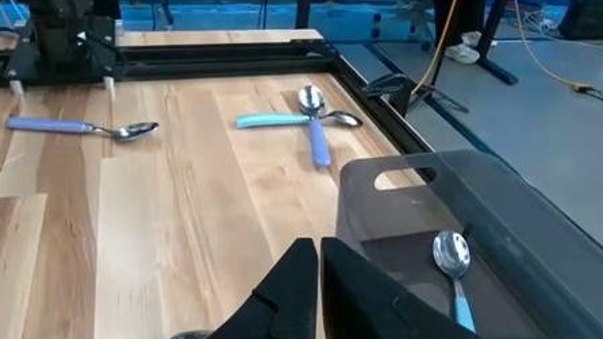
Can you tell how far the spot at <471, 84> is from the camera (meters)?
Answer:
Looking through the camera, the spot at <471, 84> is about 2.882 m away.
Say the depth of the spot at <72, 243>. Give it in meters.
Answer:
The spot at <72, 243> appears at a camera distance of 0.338 m.
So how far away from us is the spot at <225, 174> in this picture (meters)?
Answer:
The spot at <225, 174> lies at roughly 0.434 m from the camera.
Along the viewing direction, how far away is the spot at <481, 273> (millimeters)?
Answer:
From the lens, the spot at <481, 273> is about 363 mm away.
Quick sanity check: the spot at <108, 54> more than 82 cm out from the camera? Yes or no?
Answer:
No
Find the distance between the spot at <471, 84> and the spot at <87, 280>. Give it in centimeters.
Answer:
The direct distance between the spot at <471, 84> and the spot at <87, 280> works out to 292.1 cm.
